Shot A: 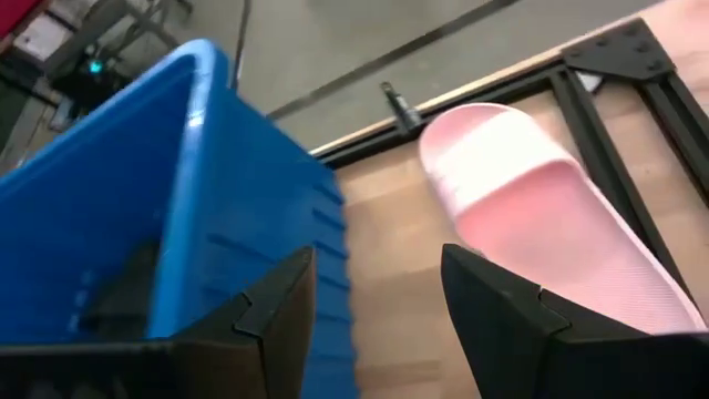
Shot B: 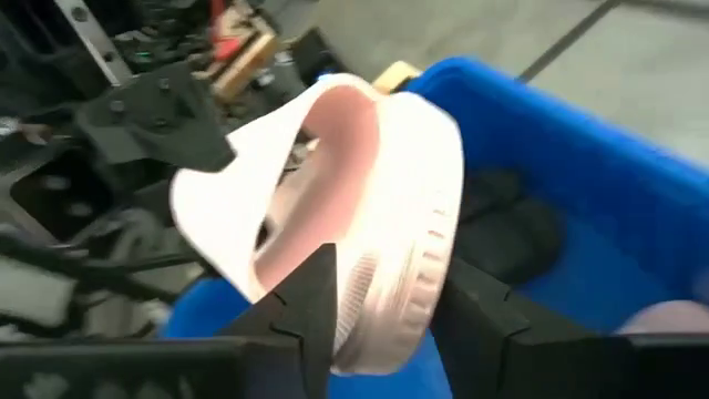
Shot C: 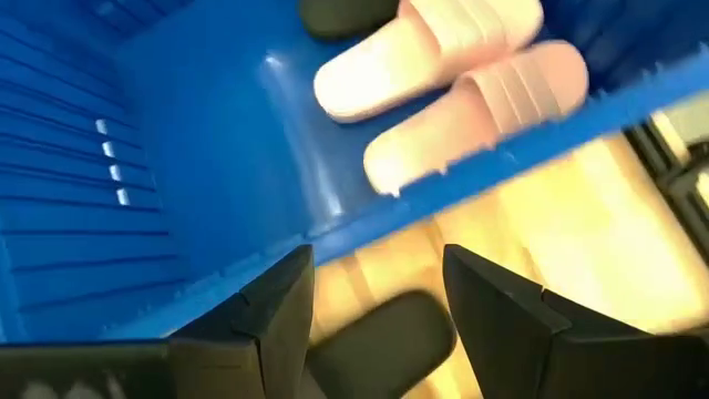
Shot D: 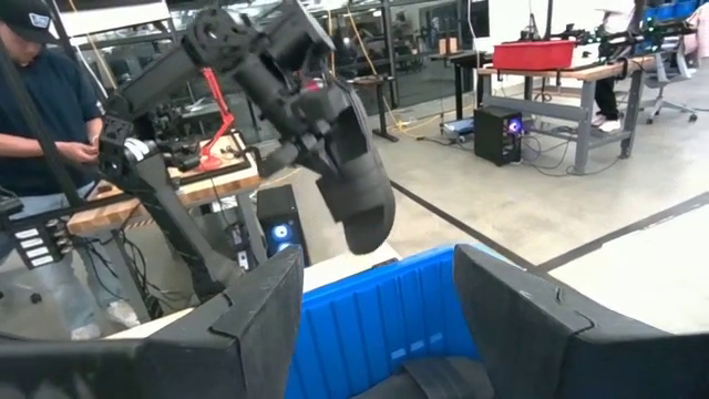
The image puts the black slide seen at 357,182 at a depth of 53.6 cm.
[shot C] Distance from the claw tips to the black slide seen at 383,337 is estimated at 30.5 cm.
